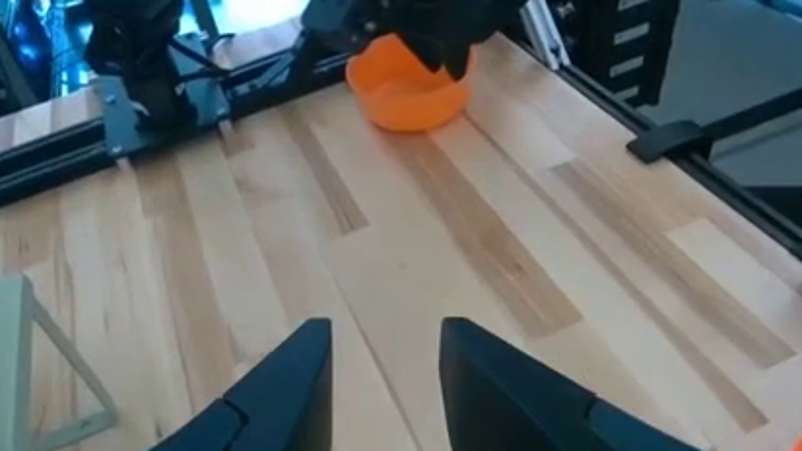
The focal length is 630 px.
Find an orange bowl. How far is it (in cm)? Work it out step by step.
Position in the image: (412, 98)
Edge pixels: (347, 75), (469, 96)
Span in pixels = sqrt((469 - 347)^2 + (96 - 75)^2) = 124 px
True span: about 11.5 cm
Distance from the camera = focal length * true span / span in pixels = 630 * 11.5 / 124 = 58.4 cm
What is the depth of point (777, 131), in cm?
166.1
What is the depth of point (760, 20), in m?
2.023
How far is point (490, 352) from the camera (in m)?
0.090
